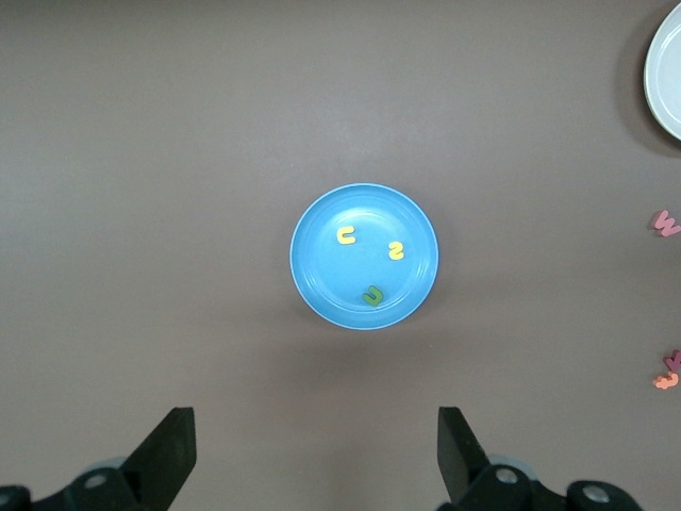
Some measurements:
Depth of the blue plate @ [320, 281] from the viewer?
0.572 meters

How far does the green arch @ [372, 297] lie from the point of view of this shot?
0.572 meters

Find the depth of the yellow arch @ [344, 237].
0.566 meters

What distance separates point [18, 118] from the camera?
0.570 meters

